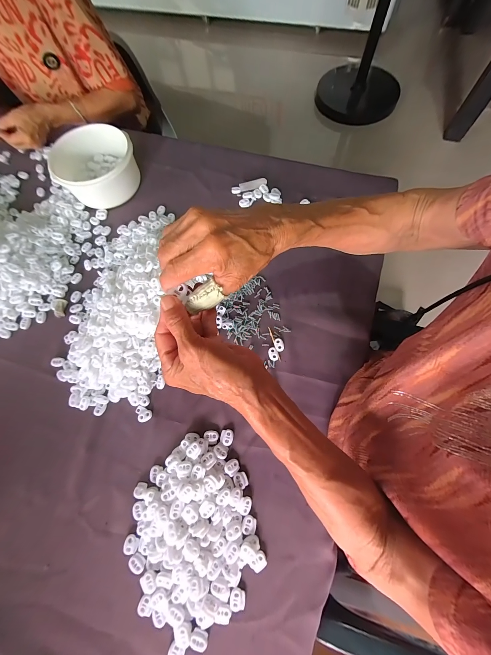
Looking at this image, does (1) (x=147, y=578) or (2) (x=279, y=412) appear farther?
(1) (x=147, y=578)

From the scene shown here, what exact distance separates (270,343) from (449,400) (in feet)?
0.81

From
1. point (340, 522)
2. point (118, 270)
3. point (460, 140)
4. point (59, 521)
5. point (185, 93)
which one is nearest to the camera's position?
point (340, 522)

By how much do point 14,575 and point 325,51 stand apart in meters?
2.39

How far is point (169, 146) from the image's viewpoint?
0.59m

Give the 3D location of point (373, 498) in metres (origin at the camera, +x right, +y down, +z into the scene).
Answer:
(0.124, 0.166, 0.247)

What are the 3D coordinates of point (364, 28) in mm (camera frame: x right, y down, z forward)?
(675, -1692, 1436)

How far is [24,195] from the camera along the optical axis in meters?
0.56

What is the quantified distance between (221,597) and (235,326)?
36.4 centimetres

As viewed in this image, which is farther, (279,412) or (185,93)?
(185,93)

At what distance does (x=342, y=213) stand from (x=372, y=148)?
4.752ft

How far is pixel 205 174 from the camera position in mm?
555

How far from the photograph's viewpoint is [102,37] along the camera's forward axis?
0.54 meters

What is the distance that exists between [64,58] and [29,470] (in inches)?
32.45

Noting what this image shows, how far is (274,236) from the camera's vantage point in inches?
8.93

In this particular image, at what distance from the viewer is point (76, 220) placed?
1.710 feet

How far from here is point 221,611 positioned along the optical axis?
12.38 inches

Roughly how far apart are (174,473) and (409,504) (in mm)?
287

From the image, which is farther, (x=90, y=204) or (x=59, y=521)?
(x=90, y=204)

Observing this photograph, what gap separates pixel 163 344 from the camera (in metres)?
0.23

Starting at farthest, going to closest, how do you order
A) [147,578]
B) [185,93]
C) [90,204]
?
[185,93] → [90,204] → [147,578]

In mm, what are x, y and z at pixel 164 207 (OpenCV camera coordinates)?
(-169, -251, 531)

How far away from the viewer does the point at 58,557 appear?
345 mm
